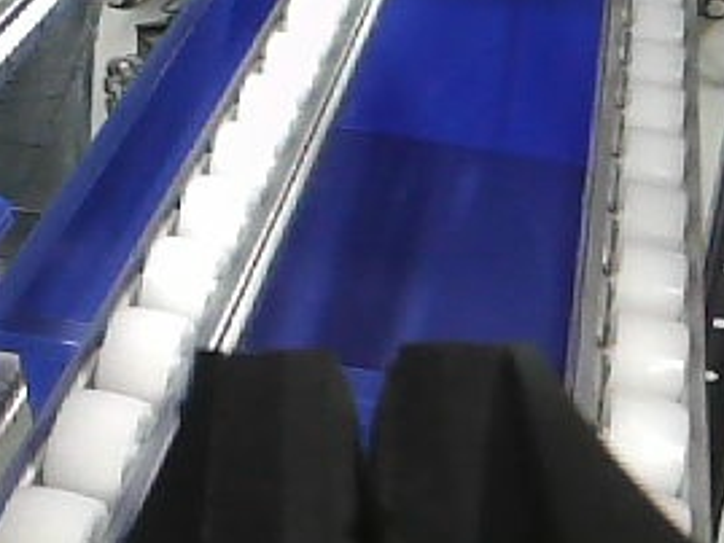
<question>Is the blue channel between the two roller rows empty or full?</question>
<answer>The part of it that can be seen looks empty.</answer>
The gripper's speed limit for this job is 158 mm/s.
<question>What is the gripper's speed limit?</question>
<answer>The gripper's speed limit is 158 mm/s.</answer>
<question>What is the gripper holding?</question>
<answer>The gripper doesn't appear to be holding anything.</answer>
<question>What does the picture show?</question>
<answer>Dark gripper fingers are over a blue channel with a row of white rollers on each side.</answer>
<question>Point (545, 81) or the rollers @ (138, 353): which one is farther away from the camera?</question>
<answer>Point (545, 81)</answer>
